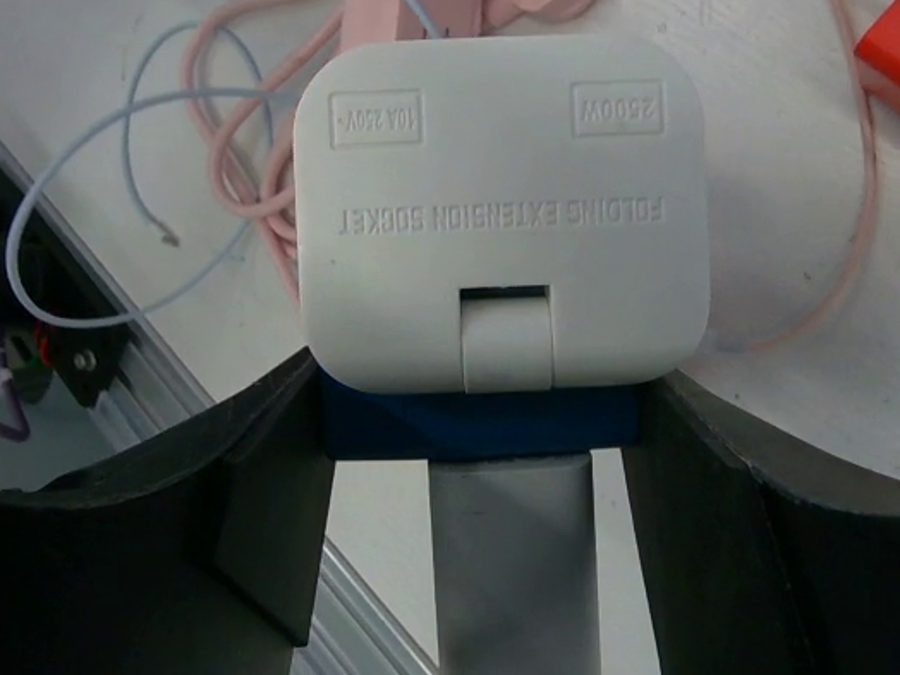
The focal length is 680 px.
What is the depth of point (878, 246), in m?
0.211
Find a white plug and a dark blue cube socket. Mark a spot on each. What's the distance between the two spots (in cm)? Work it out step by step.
White plug: pixel (507, 218), depth ≈ 10.3 cm
Dark blue cube socket: pixel (474, 426), depth ≈ 12.0 cm
Offset across the image ≈ 3.6 cm
Depth offset = 12.0 − 10.3 = 1.7 cm
Total distance = √(offset across the image² + depth offset²) = √(3.6² + 1.7²) = 4.0 cm
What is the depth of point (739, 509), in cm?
7.6
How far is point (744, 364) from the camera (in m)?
0.235
